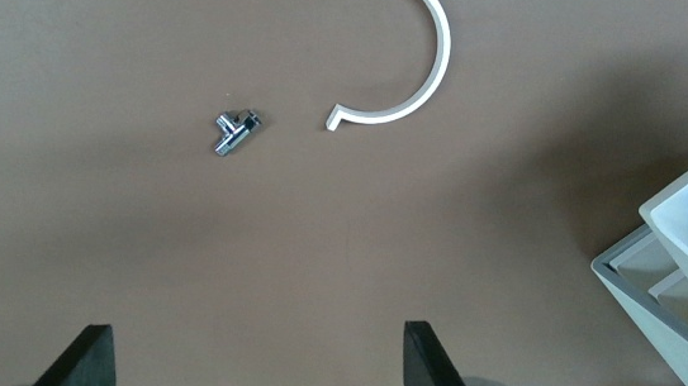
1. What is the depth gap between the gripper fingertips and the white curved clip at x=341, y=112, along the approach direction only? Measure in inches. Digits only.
14.5
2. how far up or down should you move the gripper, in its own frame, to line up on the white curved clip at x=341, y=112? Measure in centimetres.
up by 6.9
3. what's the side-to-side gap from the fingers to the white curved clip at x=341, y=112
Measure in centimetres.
right by 6.1
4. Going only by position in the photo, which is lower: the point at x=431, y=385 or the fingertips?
the point at x=431, y=385
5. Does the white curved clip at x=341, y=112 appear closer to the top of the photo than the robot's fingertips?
yes
